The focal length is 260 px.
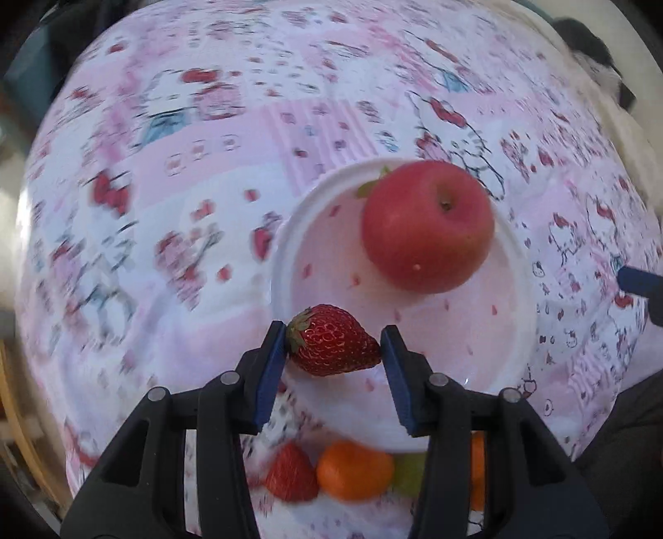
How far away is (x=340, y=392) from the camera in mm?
134

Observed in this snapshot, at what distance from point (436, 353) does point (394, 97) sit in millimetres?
232

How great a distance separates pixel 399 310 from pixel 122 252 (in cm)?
19.7

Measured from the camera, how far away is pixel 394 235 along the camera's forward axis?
12.7 cm

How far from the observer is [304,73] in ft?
0.657

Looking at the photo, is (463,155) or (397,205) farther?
(463,155)

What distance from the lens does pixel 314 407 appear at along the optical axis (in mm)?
118

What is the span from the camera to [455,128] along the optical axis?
0.690 feet

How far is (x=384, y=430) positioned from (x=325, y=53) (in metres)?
0.350

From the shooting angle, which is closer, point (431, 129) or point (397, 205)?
point (397, 205)

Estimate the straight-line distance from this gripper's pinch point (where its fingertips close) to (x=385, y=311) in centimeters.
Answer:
5.0

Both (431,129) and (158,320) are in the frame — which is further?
(431,129)

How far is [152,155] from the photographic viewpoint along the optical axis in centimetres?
15.1

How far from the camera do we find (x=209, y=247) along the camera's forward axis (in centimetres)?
14.7

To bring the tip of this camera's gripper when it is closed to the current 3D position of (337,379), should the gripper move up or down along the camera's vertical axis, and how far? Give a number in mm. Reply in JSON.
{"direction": "down", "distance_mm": 32}

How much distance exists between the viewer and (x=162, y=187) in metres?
0.147

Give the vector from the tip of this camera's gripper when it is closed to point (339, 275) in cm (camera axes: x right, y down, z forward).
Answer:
(0.5, -2.8, 3.5)

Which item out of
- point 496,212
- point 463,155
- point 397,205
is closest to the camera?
point 397,205

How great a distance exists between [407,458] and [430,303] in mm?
107

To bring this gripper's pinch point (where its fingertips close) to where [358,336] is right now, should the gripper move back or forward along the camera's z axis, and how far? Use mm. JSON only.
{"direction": "back", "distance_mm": 21}

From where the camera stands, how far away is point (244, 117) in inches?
6.79

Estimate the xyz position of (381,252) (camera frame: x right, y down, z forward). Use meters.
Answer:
(0.026, -0.007, 0.136)

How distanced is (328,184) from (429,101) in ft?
0.544

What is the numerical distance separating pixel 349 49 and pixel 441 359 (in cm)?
33.3

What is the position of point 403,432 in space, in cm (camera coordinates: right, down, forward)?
(4.2, 9.8, 12.3)

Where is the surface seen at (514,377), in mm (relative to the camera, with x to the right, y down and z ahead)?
(131, 80, 136)

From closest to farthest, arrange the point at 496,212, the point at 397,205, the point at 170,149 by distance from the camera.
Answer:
the point at 397,205 → the point at 170,149 → the point at 496,212
